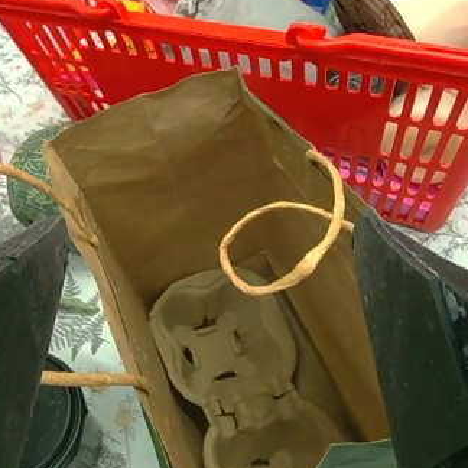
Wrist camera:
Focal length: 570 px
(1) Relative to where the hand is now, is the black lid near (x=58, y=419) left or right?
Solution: Left.
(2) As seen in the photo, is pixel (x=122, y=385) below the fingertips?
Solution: Yes.
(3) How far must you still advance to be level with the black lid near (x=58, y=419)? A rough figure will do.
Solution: 1 in.
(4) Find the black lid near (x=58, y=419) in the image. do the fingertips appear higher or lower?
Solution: Higher.
